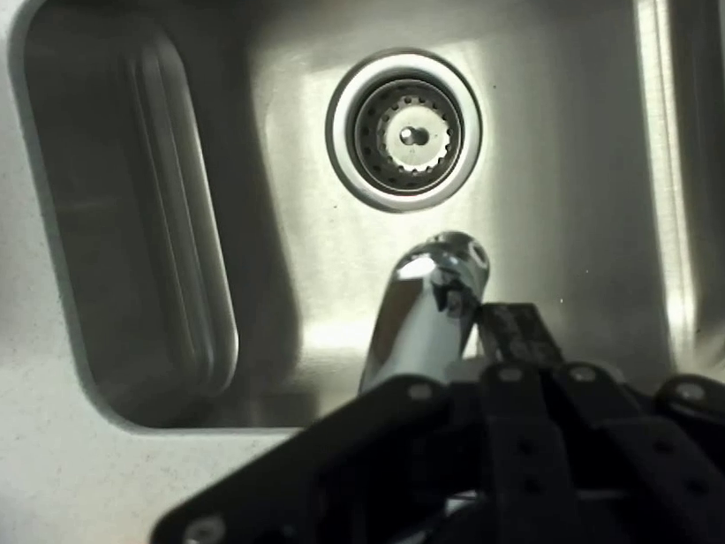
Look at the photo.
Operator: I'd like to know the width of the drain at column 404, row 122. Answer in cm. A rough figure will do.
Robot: ~12 centimeters
